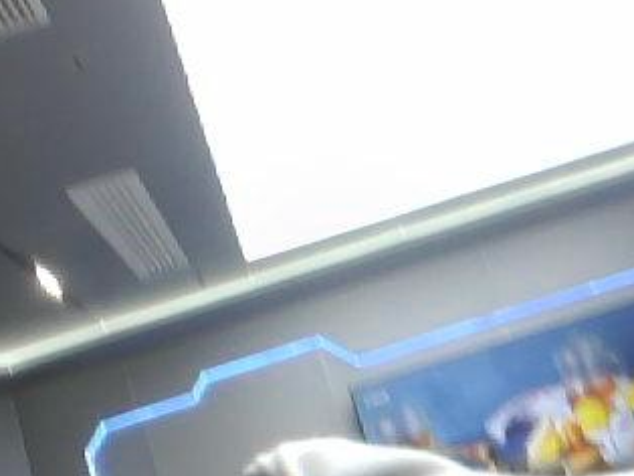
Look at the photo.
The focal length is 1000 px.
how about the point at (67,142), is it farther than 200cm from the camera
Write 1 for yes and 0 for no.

1

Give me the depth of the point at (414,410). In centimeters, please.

538.8cm

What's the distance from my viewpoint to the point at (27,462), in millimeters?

5985mm

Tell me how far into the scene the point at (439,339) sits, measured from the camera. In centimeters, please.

560.3cm

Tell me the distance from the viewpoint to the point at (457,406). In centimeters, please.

543.2cm

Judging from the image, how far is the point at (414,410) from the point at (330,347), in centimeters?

58.3cm

